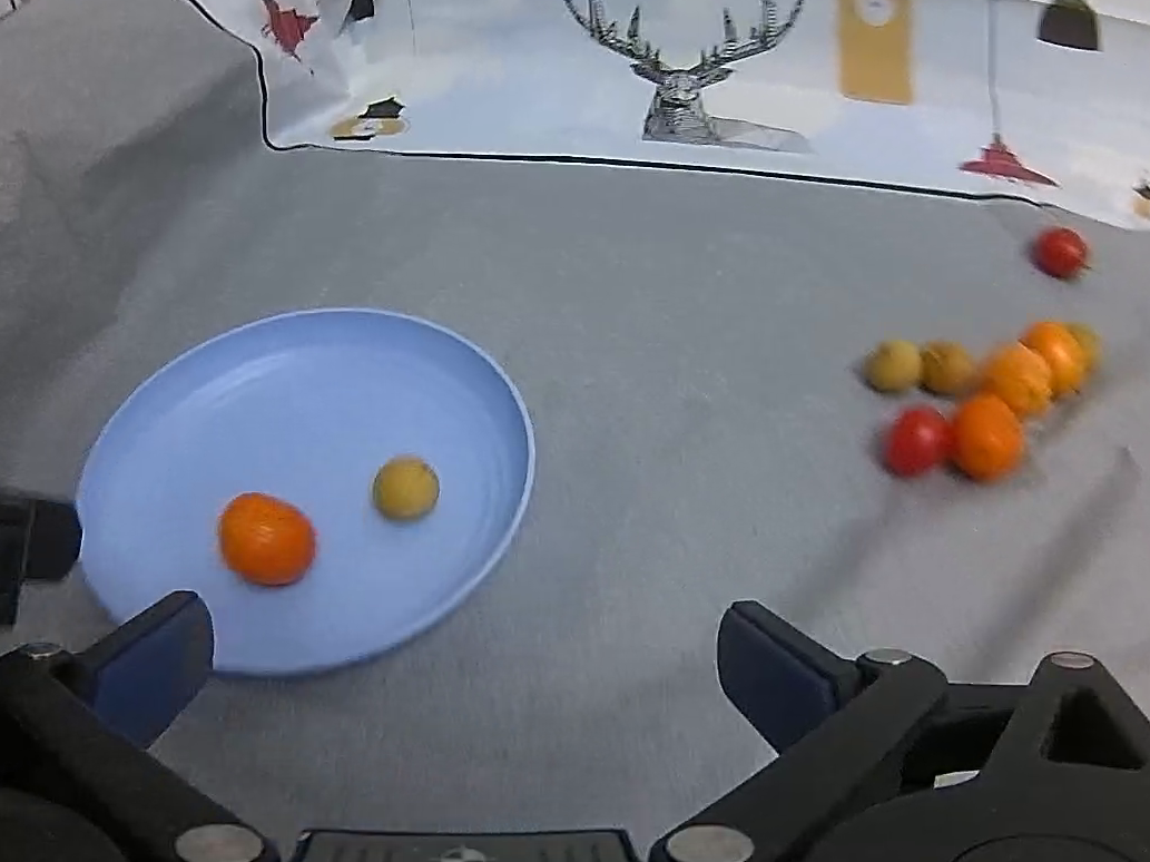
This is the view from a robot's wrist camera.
| the small yellow-green fruit at (404, 487) or the lone red fruit at (1061, 252) in front | small yellow-green fruit |
| more remote of the orange fruit at (266, 538) and the printed white cloth | printed white cloth |
| the blue plate range from camera (centimetres) | 39.8 |
| distance the blue plate at (296, 375) to the lone red fruit at (1061, 252) (centimetres) | 44.4 |
| the orange fruit at (266, 538) real width (centimetres) | 3.9 |
